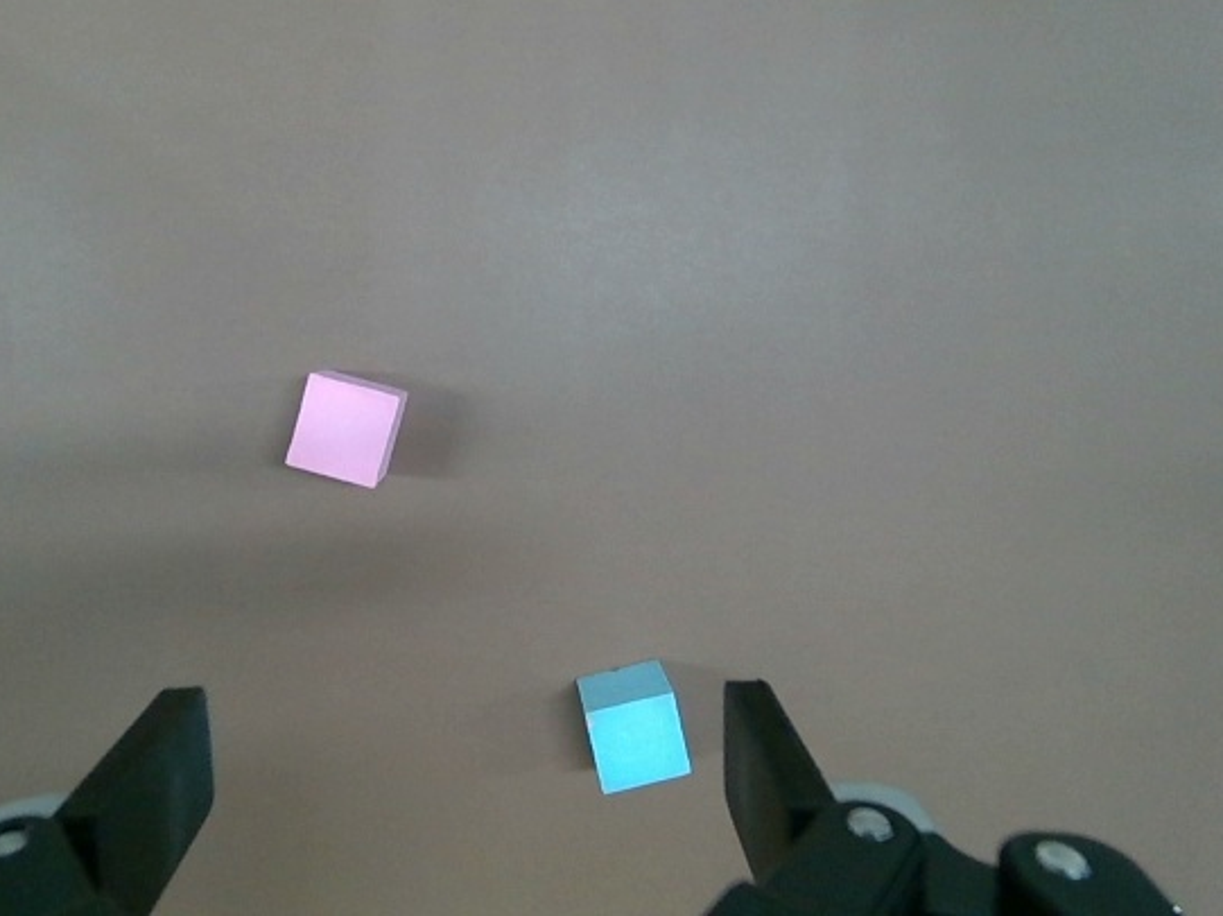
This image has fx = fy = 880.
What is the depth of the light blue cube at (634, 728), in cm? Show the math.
True size ≈ 7.9 cm
Opposite edges: (621, 667), (647, 784)
Size in pixels = √((647 - 621)² + (784 - 667)²) = 120 px
Distance from the camera = focal length · true size / size in pixels = 880 · 7.9 / 120 = 57.9 cm
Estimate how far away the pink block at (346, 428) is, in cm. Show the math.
True size ≈ 6.5 cm
Opposite edges: (333, 478), (359, 380)
Size in pixels = √((359 - 333)² + (478 - 380)²) = 101 px
Distance from the camera = focal length · true size / size in pixels = 880 · 6.5 / 101 = 56.6 cm
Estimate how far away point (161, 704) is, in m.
0.15
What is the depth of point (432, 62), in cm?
60.4
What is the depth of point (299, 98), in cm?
60.3
